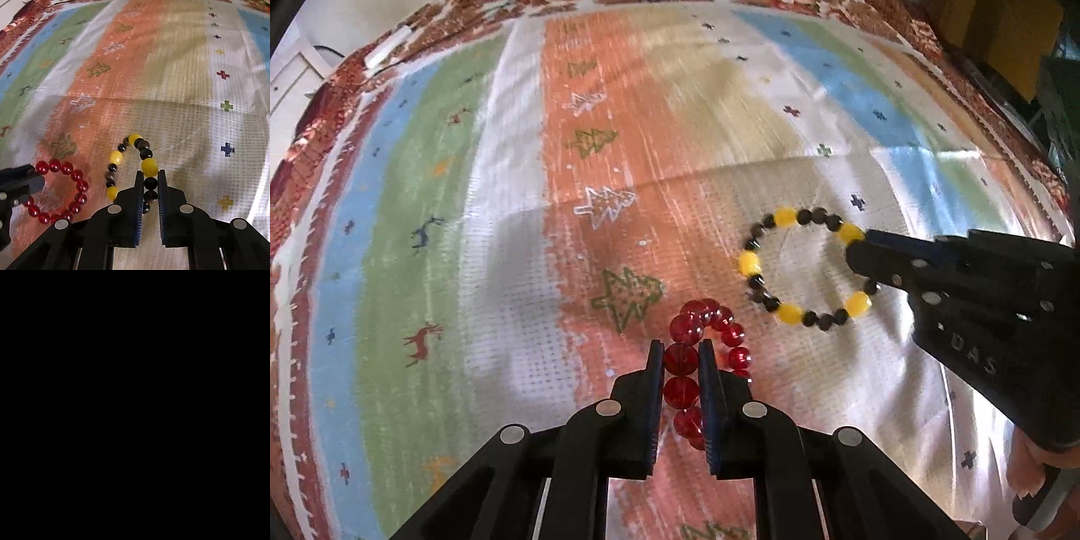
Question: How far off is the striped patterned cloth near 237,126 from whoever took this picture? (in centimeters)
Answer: 17.0 cm

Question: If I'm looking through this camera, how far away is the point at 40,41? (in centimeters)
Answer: 37.4 cm

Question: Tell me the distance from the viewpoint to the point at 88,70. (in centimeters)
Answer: 26.3 cm

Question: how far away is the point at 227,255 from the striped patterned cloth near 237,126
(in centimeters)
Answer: 15.4 cm

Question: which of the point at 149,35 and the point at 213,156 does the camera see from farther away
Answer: the point at 149,35

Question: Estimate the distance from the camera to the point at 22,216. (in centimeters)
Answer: 16.3 cm

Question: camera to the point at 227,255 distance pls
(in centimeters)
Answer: 5.4 cm

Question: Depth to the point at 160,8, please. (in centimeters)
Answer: 34.2 cm

